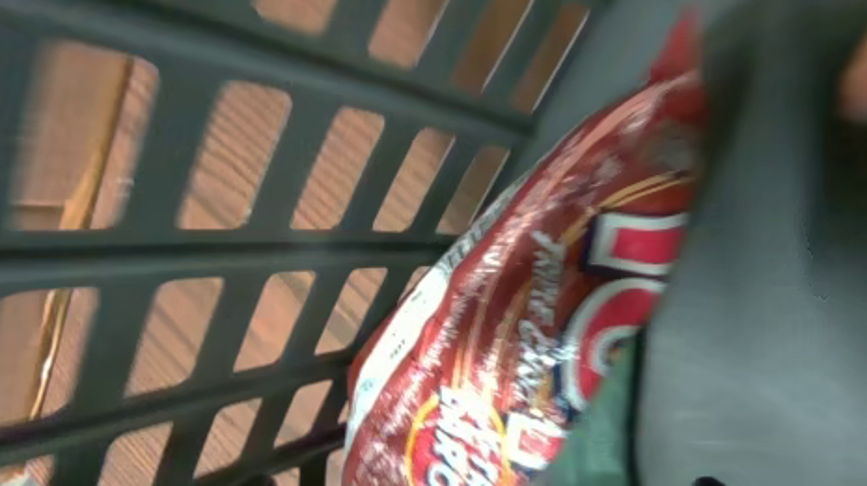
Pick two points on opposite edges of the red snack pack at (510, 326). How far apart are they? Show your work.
Physical size: about 4.8 cm
Opposite edges: (437, 264), (591, 396)
Size in the image = sqrt((591 - 437)^2 + (396 - 264)^2) = 203 px
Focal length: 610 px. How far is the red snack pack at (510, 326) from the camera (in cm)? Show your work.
Depth = focal length * physical size / size in the image = 610 * 4.8 / 203 = 14.4 cm
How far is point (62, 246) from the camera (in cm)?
8.8
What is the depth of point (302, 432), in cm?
17.5
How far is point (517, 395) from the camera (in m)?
0.133
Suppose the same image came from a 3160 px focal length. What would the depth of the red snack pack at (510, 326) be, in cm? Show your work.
Depth = focal length * physical size / size in the image = 3160 * 4.8 / 203 = 74.7 cm
